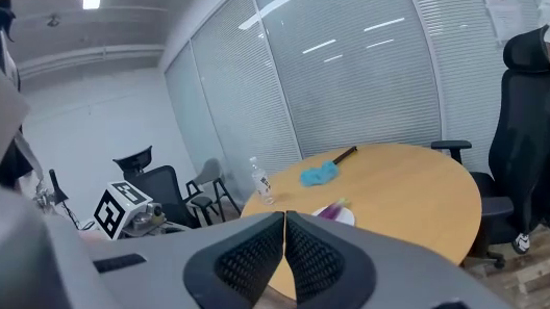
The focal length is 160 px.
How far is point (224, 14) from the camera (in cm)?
135.4
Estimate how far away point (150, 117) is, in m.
2.12
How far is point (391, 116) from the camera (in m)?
0.95
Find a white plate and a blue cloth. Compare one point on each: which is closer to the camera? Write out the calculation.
White plate: at (345, 216), depth ≈ 46.9 cm
Blue cloth: at (315, 176), depth ≈ 78.3 cm
Comparison: 46.9 < 78.3
Answer: white plate
